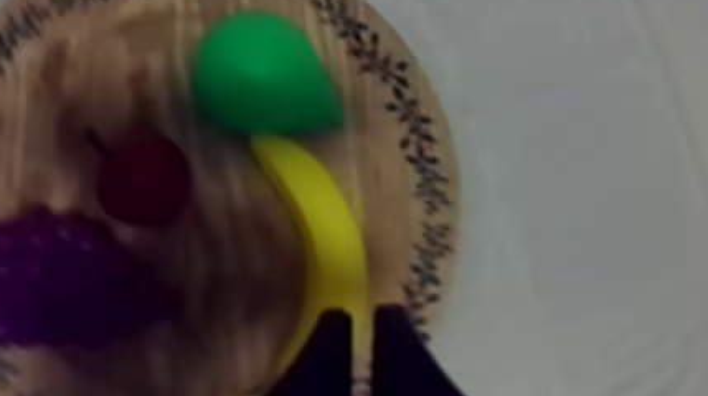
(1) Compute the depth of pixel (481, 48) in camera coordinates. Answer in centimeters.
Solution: 39.8 centimeters
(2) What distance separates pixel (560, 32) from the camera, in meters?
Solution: 0.422 meters
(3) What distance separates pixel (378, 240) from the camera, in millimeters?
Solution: 353 millimeters
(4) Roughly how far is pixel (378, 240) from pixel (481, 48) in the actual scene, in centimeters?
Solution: 14.4 centimeters
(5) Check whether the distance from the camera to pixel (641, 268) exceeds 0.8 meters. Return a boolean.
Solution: false
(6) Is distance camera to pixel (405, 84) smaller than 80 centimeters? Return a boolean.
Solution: true
